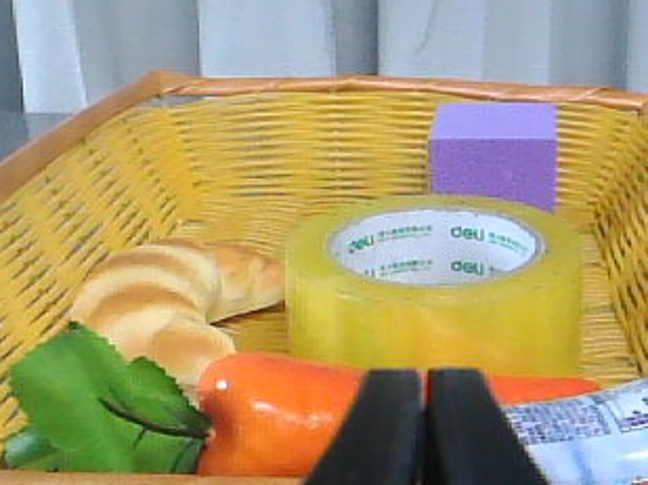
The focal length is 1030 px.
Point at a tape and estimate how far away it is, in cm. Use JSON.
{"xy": [365, 301], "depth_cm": 33.4}
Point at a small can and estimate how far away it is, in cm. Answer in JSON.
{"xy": [630, 437], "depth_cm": 26.3}
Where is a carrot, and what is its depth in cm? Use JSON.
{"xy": [275, 406], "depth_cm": 27.3}
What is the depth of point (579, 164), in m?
0.556
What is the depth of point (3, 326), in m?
0.358
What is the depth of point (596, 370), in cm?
39.0
